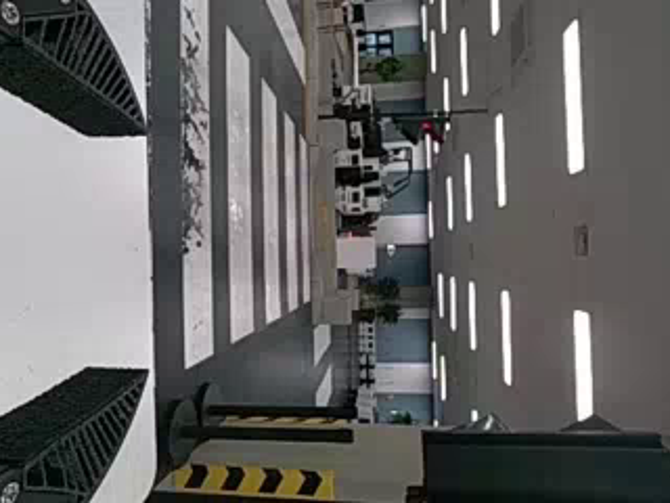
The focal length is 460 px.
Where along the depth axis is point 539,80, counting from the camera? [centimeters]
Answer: 482.6 cm
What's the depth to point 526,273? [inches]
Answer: 210.7 in
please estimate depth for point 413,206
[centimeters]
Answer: 1426.7 cm
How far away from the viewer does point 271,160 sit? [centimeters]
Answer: 432.1 cm
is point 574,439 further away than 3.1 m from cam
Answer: no
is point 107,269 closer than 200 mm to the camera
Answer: no
